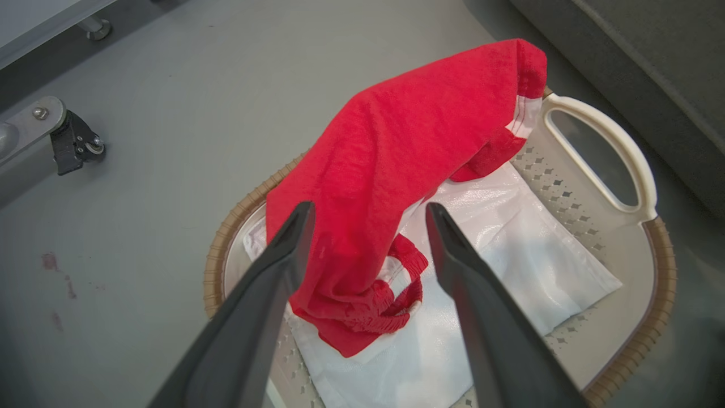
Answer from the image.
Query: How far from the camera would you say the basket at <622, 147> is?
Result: 17.8 cm, roughly.
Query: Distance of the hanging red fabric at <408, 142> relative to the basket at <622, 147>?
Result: Straight line: 14.6 cm.
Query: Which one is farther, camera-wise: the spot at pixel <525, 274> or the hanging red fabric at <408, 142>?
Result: The spot at pixel <525, 274> is more distant.
